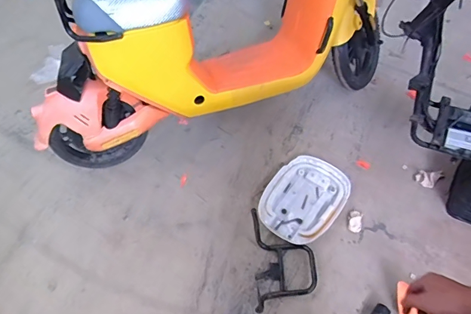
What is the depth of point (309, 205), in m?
1.519
